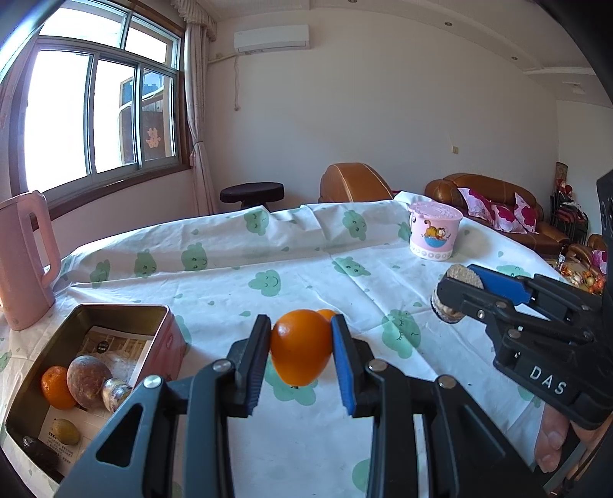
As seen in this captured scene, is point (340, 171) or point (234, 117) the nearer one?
point (340, 171)

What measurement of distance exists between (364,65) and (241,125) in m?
1.504

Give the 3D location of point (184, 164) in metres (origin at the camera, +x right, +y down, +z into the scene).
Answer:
(-1.117, -0.940, 1.933)

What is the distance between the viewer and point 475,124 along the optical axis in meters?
1.906

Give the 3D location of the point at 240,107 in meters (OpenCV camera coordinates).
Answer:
(-0.634, -1.637, 2.032)

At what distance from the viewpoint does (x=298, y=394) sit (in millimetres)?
166

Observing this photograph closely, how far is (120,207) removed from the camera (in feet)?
3.769

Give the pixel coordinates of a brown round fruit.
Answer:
[89, 380]

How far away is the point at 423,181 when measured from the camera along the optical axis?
2.319 metres

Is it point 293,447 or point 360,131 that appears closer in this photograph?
point 293,447

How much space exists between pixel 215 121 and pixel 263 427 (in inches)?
105.91

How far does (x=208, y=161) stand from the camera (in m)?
2.264

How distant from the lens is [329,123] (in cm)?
210.8

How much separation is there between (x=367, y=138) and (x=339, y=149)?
33.5 centimetres

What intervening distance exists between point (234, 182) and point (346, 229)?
7.459 ft

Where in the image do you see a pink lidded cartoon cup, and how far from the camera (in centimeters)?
[434, 236], 34.4 centimeters

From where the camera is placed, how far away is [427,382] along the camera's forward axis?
6.9 cm

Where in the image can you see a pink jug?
[23, 261]

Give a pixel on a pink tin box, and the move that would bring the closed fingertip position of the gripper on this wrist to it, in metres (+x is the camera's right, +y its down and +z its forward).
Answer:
(115, 318), offset (-0.209, 0.029, 0.069)

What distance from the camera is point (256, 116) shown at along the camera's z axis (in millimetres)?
2087

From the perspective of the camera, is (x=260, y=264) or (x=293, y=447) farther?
(x=260, y=264)
